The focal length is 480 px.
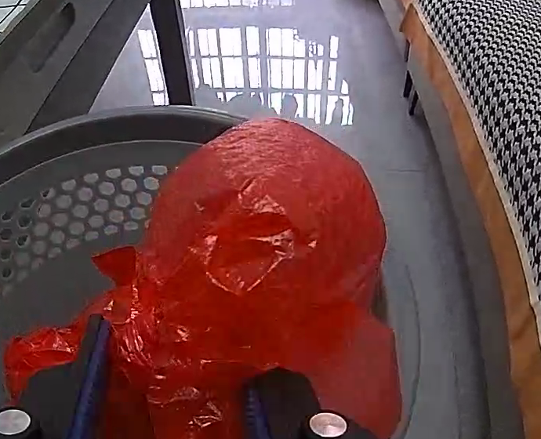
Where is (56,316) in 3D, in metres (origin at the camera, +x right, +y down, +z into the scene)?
(-0.152, 0.071, 0.317)

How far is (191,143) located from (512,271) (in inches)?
21.14

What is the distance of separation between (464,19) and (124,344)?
0.998 m

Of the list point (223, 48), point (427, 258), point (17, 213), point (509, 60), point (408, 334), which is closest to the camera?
point (408, 334)

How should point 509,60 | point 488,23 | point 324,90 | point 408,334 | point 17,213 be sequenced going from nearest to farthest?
point 408,334
point 17,213
point 509,60
point 488,23
point 324,90

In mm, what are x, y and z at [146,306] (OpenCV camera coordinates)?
(-28, 20, 106)

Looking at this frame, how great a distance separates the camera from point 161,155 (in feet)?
0.903

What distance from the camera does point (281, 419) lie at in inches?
3.24

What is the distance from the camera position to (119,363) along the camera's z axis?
0.105 meters

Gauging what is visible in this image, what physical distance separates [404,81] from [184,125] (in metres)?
1.447

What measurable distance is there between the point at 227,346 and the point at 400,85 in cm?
157.9

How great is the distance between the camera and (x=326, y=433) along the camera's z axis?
0.076 meters

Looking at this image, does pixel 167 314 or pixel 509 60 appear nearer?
pixel 167 314

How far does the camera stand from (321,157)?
0.389ft

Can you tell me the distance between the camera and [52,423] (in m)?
0.073

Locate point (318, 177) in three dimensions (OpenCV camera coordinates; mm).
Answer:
(12, -10, 113)

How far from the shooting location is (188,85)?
1.064m

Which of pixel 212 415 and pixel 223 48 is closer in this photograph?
pixel 212 415

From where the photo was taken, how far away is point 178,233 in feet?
0.355

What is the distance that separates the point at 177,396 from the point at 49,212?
0.230 metres

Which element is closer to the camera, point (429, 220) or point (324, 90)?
point (429, 220)

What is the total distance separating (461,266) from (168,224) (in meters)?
1.065

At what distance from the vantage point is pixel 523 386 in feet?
1.747
